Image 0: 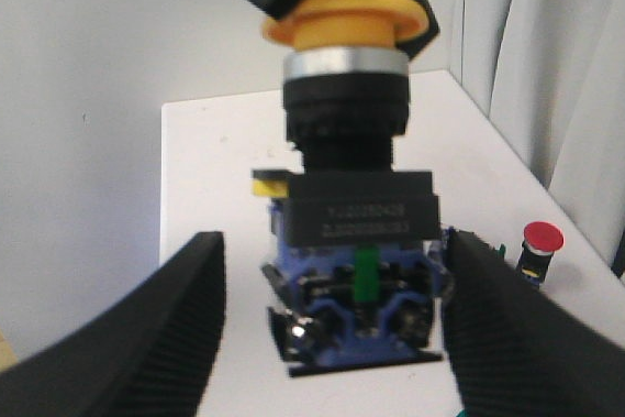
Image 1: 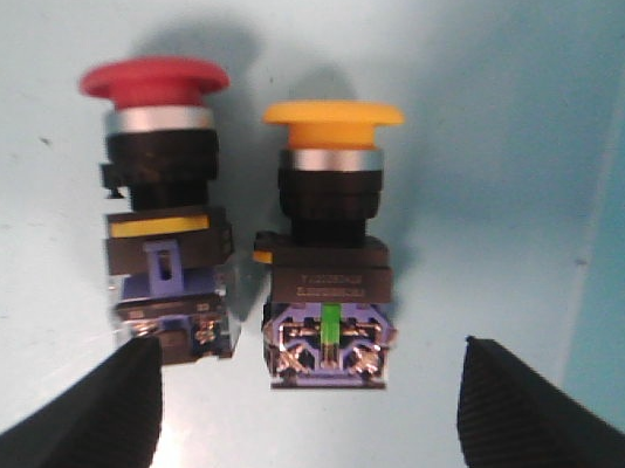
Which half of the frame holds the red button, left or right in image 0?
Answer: right
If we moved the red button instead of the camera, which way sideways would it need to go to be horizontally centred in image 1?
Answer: right
